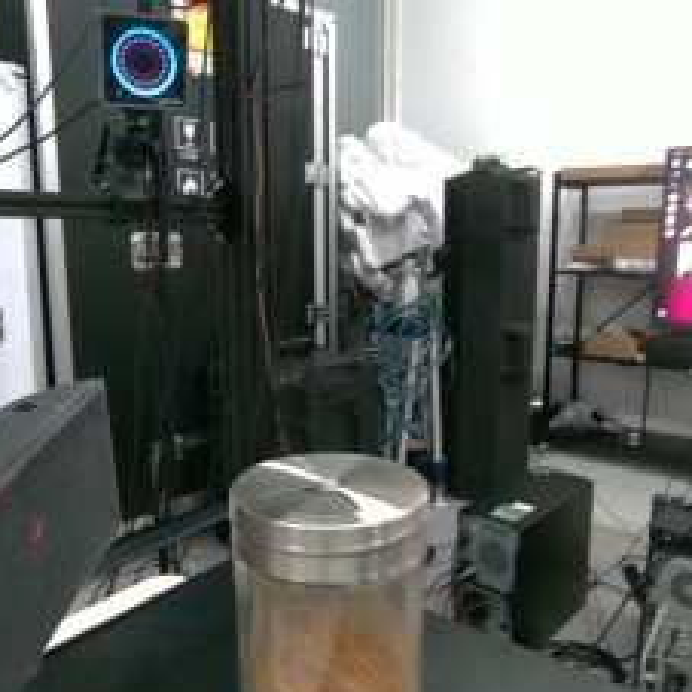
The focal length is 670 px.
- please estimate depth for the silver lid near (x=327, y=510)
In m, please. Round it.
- 0.15 meters
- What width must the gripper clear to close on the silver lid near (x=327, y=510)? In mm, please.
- 45 millimeters
